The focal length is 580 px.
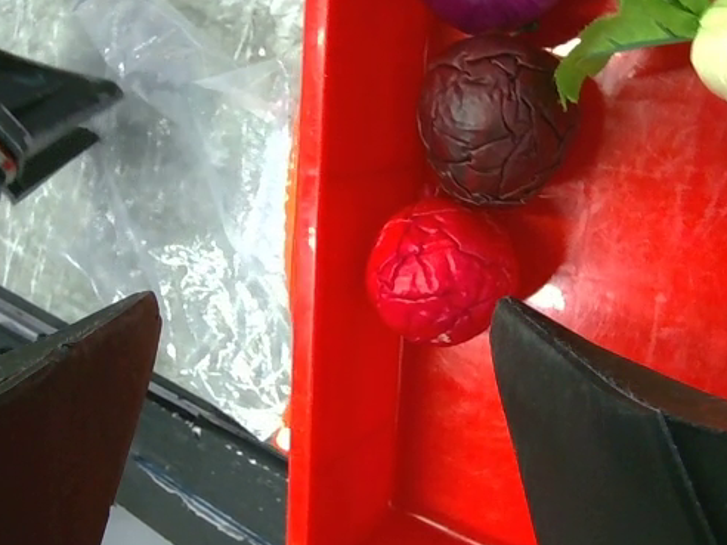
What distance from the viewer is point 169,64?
15.46 inches

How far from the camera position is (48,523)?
96mm

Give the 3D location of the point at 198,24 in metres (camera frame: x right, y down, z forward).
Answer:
(-0.109, -0.165, 0.370)

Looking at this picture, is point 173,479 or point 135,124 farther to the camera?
point 173,479

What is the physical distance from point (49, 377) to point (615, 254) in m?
0.23

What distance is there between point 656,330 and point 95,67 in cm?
42.7

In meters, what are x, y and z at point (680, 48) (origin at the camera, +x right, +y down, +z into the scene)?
(0.125, -0.089, 0.227)

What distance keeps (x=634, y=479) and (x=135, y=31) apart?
0.43 m

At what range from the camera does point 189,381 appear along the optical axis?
1.470ft

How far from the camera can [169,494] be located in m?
0.48

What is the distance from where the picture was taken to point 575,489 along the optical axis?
98 mm

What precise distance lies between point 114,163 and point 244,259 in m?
0.15

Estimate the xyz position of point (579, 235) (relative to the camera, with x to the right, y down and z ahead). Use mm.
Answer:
(97, -17, 264)

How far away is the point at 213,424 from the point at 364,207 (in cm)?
25.4

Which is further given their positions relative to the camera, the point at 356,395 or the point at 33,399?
the point at 356,395

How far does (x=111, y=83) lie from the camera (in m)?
0.37

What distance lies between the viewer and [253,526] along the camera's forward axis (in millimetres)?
435

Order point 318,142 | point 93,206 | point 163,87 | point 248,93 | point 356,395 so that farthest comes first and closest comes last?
point 93,206
point 163,87
point 248,93
point 356,395
point 318,142

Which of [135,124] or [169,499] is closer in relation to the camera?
[135,124]

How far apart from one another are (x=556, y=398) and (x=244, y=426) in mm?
352

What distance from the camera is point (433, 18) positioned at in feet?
0.91

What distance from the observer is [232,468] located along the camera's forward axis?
43.6 centimetres

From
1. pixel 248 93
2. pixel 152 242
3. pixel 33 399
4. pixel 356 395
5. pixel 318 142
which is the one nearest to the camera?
pixel 33 399
